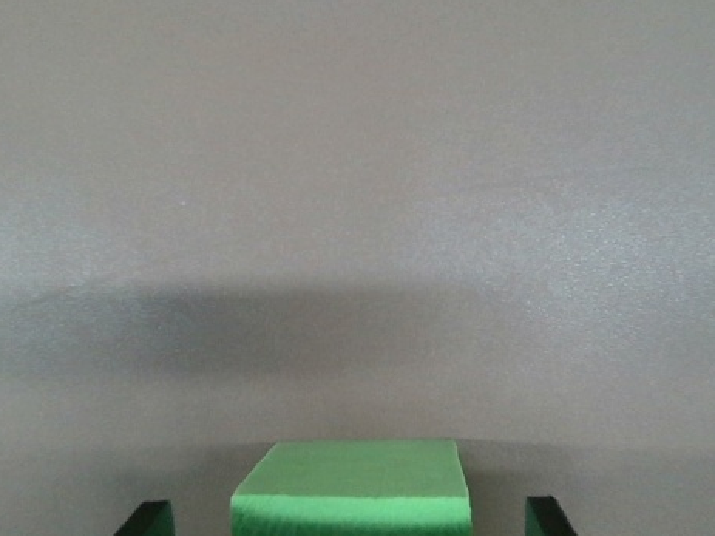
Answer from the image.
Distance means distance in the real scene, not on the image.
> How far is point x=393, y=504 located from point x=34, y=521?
14.6 cm
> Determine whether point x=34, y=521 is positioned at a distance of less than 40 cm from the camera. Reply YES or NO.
YES
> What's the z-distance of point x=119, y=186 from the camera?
21.3 cm
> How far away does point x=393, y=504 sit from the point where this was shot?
14.0 cm
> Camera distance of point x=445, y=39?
20.1 cm
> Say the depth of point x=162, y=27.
21.2 cm
